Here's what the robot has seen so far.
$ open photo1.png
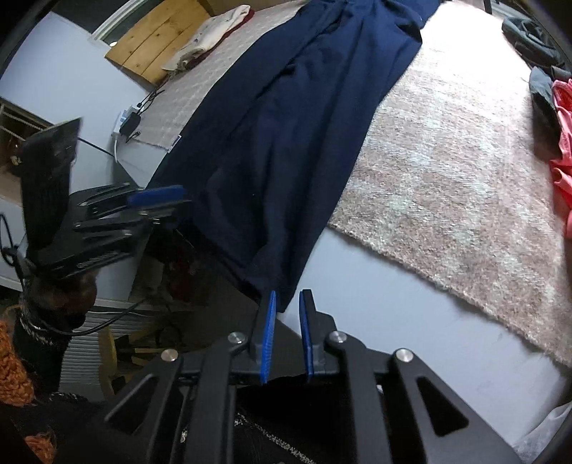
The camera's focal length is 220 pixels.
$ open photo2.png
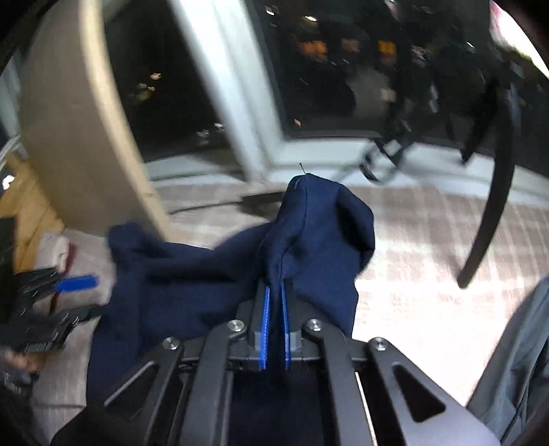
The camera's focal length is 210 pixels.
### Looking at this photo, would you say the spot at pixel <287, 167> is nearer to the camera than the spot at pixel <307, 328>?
Nope

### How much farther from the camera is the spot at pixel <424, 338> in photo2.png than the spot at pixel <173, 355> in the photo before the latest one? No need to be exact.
4 cm

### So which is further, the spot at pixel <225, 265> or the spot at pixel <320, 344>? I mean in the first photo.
The spot at pixel <225, 265>

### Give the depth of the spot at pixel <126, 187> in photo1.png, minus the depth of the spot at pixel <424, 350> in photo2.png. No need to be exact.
3 cm

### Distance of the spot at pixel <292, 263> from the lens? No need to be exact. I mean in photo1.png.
15 cm

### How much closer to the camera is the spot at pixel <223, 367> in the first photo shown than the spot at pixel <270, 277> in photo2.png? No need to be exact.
4 cm

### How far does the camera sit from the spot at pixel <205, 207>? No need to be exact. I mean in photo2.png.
25 cm

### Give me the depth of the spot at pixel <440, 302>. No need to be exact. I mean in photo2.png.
12 cm

